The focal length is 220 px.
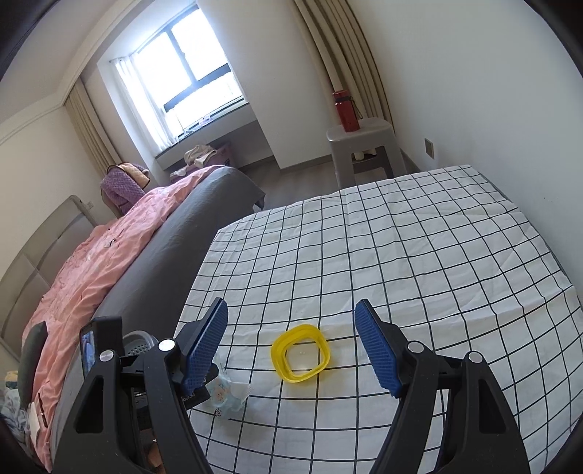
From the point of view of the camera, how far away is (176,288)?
654 millimetres

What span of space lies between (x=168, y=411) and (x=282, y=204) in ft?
5.150

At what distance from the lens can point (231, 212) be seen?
3.359 feet

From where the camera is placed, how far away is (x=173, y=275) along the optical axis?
0.660 metres

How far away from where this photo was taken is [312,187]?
160.7 cm

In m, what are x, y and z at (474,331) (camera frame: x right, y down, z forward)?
(0.216, 0.103, 0.182)

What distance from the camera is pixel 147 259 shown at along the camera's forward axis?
629mm

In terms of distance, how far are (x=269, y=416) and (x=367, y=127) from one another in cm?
98.4

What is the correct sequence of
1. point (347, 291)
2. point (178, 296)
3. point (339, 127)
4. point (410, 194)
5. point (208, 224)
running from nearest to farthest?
point (347, 291) → point (410, 194) → point (178, 296) → point (208, 224) → point (339, 127)

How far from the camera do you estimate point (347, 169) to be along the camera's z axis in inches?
34.12

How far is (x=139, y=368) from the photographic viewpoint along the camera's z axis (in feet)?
0.200

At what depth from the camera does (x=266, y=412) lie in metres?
0.214

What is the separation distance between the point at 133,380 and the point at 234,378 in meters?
0.251

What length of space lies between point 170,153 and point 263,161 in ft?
3.702

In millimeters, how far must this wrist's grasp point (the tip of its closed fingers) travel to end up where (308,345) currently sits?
170

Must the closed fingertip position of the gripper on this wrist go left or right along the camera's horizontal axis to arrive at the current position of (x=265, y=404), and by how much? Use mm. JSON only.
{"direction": "left", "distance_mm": 34}

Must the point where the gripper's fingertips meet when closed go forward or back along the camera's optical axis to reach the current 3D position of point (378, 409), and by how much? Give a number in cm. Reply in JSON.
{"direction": "forward", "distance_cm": 4.6}

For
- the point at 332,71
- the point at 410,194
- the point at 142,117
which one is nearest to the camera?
the point at 410,194

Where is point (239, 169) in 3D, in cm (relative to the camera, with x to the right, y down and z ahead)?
(-63.2, -90.8, 256.7)

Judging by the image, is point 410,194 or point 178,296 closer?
point 410,194

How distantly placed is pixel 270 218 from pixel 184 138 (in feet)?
7.047

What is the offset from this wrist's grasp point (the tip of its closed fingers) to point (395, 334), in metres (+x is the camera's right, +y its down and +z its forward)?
(0.042, 0.001, -0.048)

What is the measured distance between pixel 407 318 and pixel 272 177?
6.468 ft

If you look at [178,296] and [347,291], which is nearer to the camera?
[347,291]

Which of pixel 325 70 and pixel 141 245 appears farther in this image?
pixel 325 70

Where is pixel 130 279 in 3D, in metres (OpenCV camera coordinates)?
(-0.508, 0.112, 0.565)

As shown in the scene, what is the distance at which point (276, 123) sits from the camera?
5.577ft
